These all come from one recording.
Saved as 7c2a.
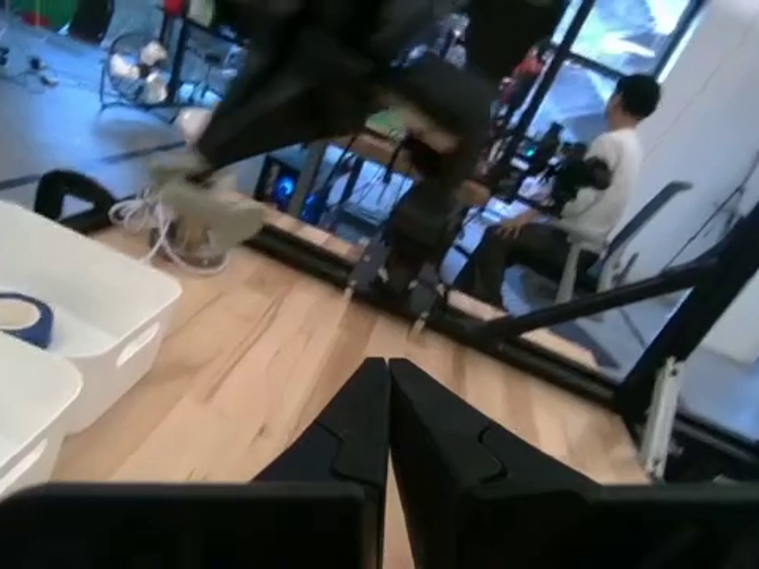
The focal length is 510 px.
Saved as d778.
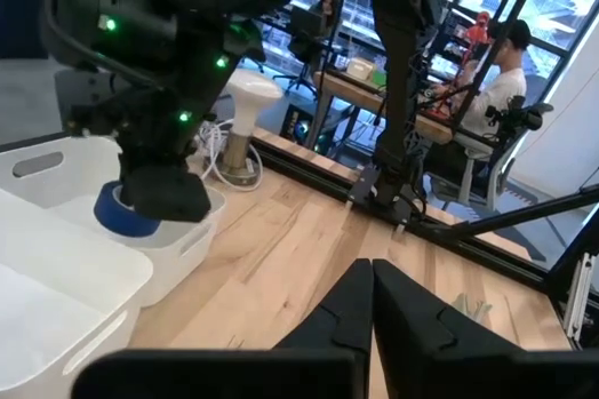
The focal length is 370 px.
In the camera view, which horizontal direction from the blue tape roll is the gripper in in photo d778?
Right.
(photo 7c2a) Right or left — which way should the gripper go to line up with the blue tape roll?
Left.
